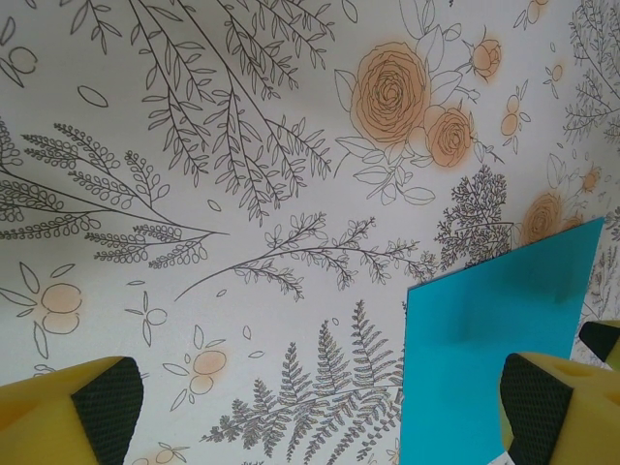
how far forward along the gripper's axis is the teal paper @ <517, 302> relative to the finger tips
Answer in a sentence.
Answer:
Ignoring sideways offset, the teal paper @ <517, 302> is ahead of the fingertips along the approach axis by 136mm.
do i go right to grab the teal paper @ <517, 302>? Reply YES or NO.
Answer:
YES
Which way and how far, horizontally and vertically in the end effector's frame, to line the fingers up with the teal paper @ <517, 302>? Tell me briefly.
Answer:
Go 134mm right and 79mm down.
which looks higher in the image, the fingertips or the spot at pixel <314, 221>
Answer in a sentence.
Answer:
In the image, the spot at pixel <314, 221> appears higher than the fingertips.
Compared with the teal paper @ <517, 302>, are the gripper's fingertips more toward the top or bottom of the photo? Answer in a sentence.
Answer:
The gripper's fingertips are closer to the bottom edge than the teal paper @ <517, 302>.
